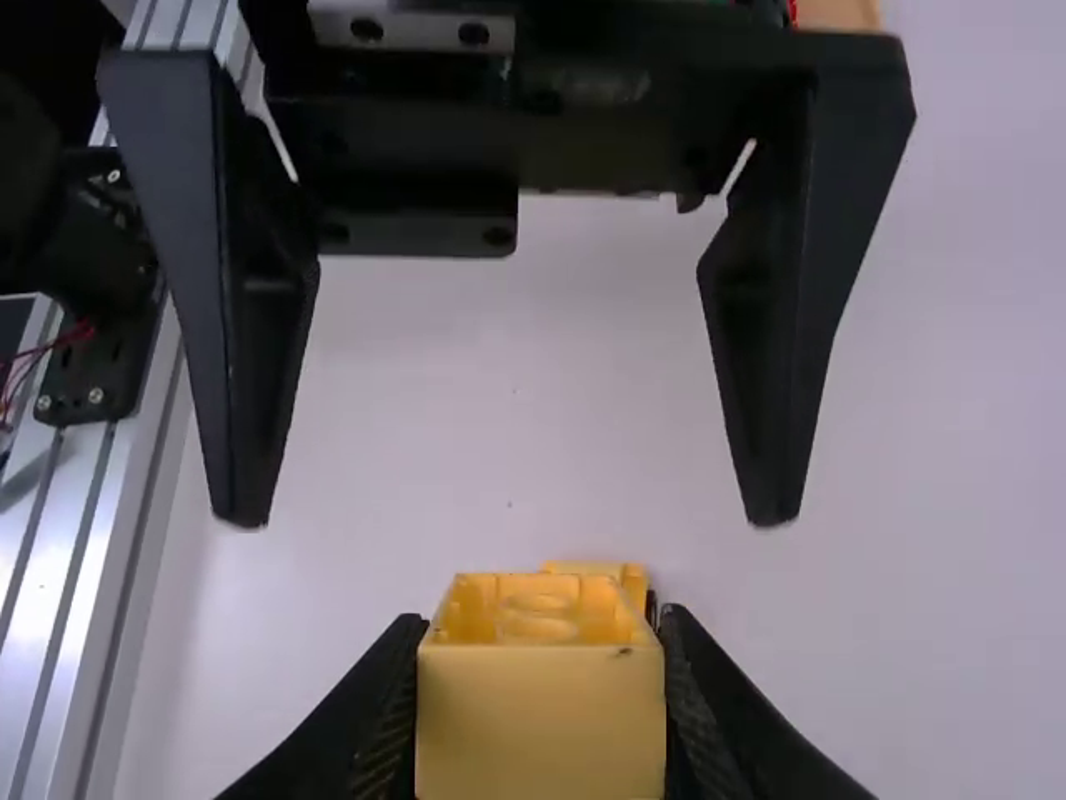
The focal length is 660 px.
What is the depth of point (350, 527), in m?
0.375
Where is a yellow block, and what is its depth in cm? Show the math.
Location: (542, 704)
Endpoints: (418, 686), (662, 686)
Span in pixels = 662 − 418 = 244 px
Real span ≈ 3.0 cm
Depth = focal length × real span / span in pixels = 660 × 3.0 / 244 = 8.1 cm
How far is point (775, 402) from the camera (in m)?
0.118
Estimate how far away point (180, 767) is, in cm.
34.6
